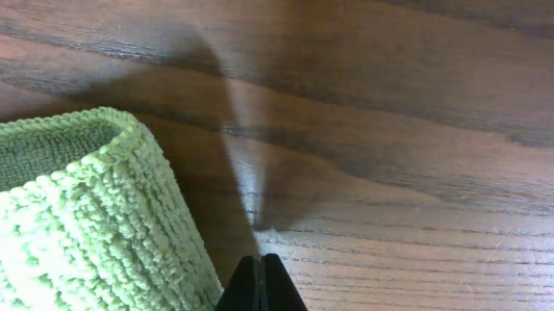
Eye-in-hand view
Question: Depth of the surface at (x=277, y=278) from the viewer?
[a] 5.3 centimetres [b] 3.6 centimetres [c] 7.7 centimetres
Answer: [c] 7.7 centimetres

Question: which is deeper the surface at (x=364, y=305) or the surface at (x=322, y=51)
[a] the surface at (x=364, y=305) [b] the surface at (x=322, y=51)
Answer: [a] the surface at (x=364, y=305)

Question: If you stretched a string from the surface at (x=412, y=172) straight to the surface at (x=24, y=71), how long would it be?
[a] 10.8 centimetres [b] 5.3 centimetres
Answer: [a] 10.8 centimetres

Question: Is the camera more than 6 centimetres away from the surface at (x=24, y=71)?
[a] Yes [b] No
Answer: [a] Yes

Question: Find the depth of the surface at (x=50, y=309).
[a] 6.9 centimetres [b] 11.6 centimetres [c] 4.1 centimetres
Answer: [a] 6.9 centimetres

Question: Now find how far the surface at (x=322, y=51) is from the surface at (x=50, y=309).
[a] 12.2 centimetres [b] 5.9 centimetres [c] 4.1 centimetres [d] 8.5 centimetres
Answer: [d] 8.5 centimetres

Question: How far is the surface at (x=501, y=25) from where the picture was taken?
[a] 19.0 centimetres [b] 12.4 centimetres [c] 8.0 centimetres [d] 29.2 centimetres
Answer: [c] 8.0 centimetres

